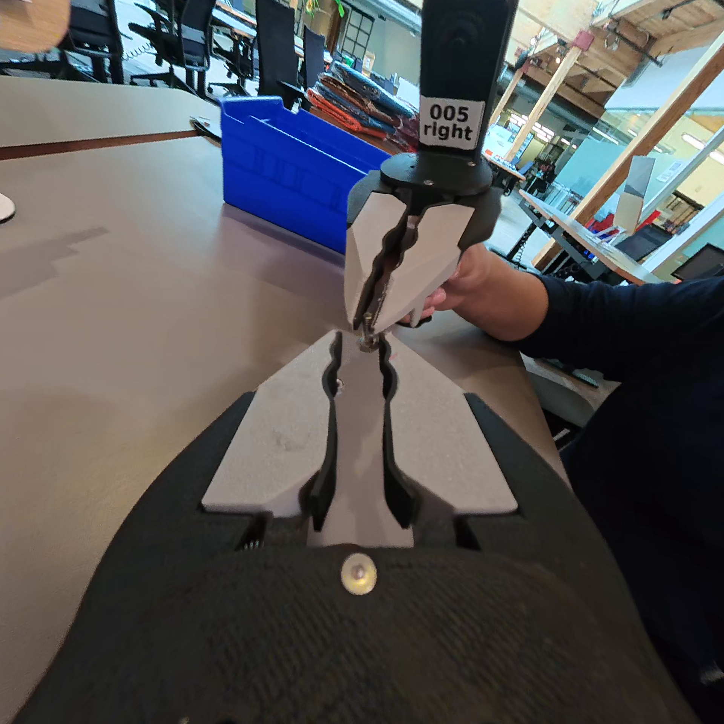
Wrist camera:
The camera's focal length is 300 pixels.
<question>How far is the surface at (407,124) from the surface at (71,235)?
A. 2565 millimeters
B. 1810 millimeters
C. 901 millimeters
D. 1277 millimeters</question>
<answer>B.</answer>
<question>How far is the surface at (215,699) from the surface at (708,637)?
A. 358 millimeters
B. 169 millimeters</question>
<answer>A.</answer>
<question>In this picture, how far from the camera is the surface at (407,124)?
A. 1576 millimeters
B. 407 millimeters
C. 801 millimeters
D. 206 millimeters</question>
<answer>A.</answer>
